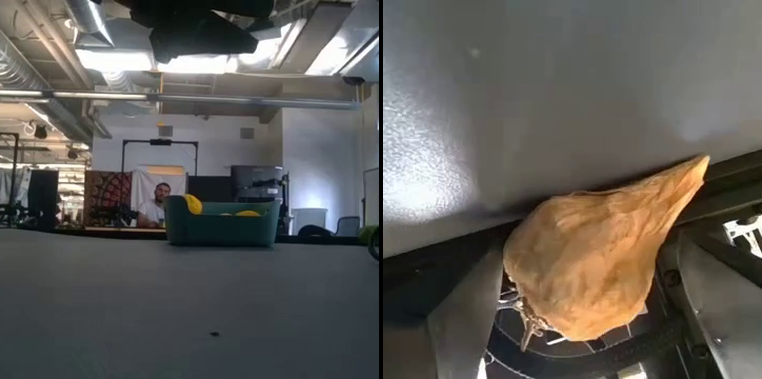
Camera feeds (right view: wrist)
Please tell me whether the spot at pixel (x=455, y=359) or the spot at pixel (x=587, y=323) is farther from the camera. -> The spot at pixel (x=587, y=323).
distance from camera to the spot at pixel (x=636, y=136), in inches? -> 3.5 inches.
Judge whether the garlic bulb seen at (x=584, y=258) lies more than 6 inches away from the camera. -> Nope.
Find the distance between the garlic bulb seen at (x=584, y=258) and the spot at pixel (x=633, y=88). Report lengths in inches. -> 2.0 inches.
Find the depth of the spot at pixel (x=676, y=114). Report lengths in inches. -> 3.3 inches.
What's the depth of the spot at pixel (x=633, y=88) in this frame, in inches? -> 2.7 inches.
